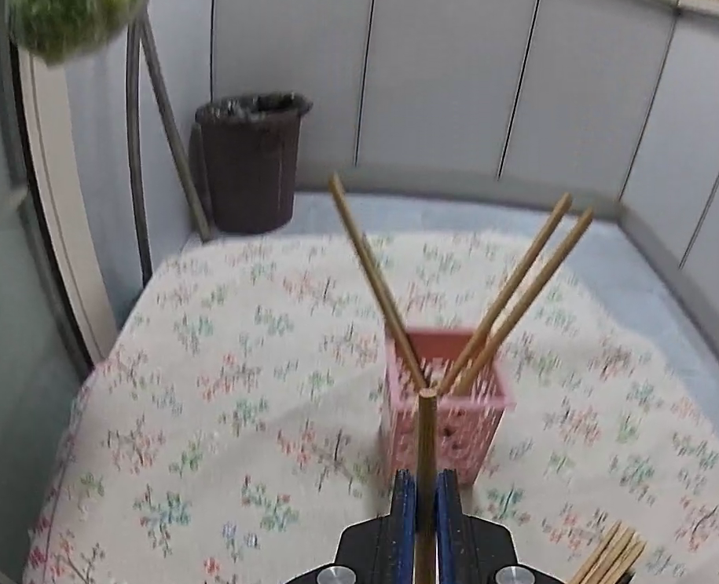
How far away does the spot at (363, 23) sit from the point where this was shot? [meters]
Roughly 1.084 m.
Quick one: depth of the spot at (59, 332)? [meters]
Roughly 0.438 m.
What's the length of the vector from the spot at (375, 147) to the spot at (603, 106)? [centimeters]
Roughly 65.1 cm.
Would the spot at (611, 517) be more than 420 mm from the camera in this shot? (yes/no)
No.
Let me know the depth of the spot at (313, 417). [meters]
Roughly 0.389 m.
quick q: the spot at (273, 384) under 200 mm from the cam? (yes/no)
No.
